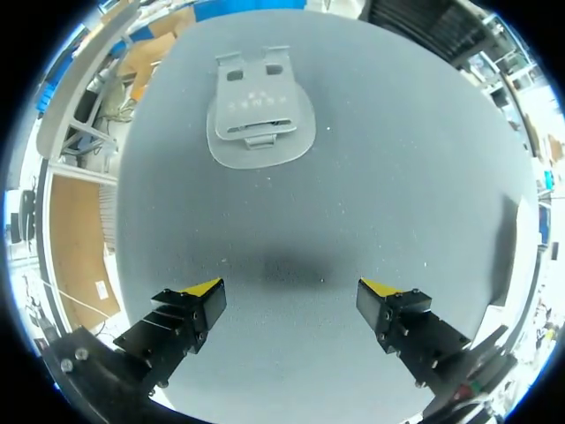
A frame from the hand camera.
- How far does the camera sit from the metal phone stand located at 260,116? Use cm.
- 10.9 centimeters
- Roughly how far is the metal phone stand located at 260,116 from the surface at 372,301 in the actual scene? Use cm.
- 13.0 centimeters
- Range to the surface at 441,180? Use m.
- 0.138 meters
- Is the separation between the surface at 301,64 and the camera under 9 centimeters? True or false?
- False
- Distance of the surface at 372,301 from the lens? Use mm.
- 82 millimeters
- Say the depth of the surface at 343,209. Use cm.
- 13.2 centimeters
